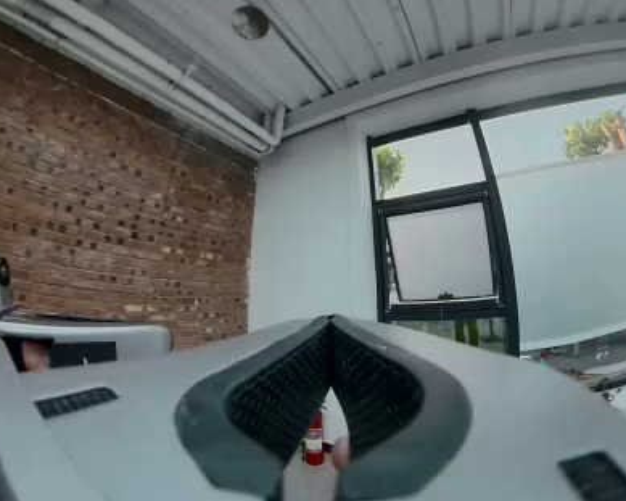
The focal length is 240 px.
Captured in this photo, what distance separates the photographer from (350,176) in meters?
1.760

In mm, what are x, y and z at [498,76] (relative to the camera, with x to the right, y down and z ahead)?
(1311, -1167, 1137)

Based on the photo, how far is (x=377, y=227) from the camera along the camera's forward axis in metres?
1.856

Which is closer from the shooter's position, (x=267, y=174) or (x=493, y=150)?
(x=493, y=150)

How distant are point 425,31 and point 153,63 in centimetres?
179.3

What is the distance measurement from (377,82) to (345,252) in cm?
133.9

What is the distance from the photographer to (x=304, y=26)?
1.152 meters

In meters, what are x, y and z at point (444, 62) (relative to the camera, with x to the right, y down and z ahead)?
(0.945, -1.312, 1.244)

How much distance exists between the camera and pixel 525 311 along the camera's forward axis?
1272 mm

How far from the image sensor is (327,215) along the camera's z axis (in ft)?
6.018

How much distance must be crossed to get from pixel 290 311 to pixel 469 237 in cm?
149.3

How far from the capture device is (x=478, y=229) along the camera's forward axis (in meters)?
1.596

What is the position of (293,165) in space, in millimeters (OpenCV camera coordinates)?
(-183, -760, 2089)

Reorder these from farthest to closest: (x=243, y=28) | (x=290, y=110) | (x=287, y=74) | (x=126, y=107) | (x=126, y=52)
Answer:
1. (x=290, y=110)
2. (x=287, y=74)
3. (x=126, y=107)
4. (x=126, y=52)
5. (x=243, y=28)

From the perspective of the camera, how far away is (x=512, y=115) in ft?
4.358

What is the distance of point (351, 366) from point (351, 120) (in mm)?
2051

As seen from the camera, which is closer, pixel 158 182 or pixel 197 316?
pixel 158 182

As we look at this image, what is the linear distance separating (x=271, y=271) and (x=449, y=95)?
1.990 m

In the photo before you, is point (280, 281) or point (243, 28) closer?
point (243, 28)

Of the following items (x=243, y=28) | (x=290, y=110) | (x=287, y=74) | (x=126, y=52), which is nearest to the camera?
(x=243, y=28)

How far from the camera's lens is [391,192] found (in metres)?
1.878

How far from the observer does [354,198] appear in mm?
1719

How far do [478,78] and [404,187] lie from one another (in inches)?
40.45
